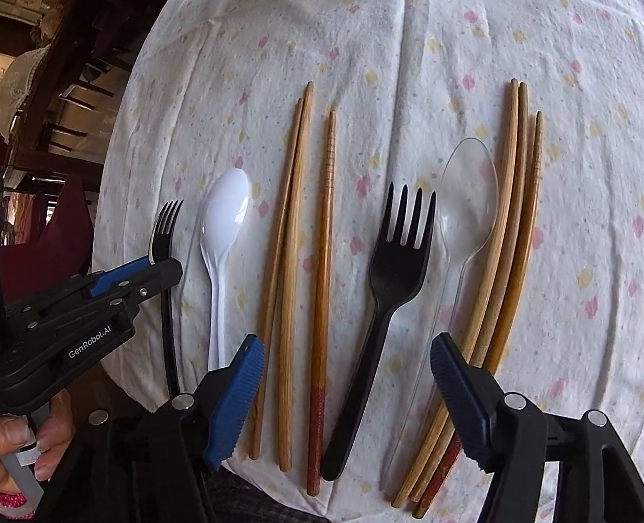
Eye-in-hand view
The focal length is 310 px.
Give the depth of point (x=280, y=343) relative to the camera. Give it in centimetres. Just the number. 16.1
Give me the depth of point (x=230, y=256). Give it in centimetres. Just the number. 18.3
More than 10 cm between the camera and point (x=121, y=246)? Reply YES or NO. YES.
Which one is closer to the lens, point (x=397, y=186) or point (x=140, y=151), in this image? point (x=397, y=186)
What is the distance between the camera and point (x=234, y=389)? Give it in centimetres. Just the number. 8.8
